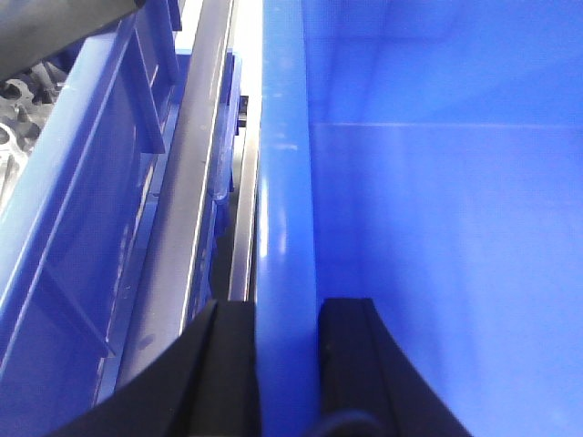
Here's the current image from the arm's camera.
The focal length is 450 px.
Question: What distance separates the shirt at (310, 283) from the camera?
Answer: The camera can't see the shirt from here.

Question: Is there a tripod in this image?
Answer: no

